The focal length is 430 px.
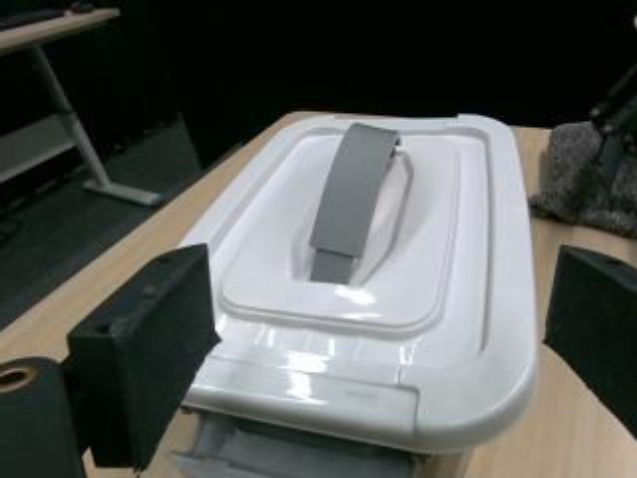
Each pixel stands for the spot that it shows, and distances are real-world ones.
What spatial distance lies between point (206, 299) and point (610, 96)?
1.210 ft

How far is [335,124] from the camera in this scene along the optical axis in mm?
325

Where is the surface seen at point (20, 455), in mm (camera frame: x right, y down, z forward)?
(-32, 23, 48)

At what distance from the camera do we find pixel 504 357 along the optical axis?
0.468 ft

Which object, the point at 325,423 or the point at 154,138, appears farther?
the point at 154,138

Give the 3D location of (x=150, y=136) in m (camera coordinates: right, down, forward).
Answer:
(-0.972, -0.596, 2.556)

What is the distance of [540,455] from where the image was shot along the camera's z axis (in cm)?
24.2

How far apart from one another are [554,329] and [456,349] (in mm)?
62

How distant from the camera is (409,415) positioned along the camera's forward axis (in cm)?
13.5

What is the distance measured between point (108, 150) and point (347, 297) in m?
2.531

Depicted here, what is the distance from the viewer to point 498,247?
0.614ft

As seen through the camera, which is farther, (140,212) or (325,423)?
(140,212)

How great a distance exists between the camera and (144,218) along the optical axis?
184.1cm

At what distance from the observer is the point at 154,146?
7.973 ft

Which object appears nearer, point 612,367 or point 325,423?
point 612,367

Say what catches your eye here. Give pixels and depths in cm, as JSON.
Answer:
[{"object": "flat grey handle", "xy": [353, 188], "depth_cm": 19.2}]

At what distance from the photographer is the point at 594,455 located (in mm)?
237

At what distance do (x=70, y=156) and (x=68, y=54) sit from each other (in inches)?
19.32
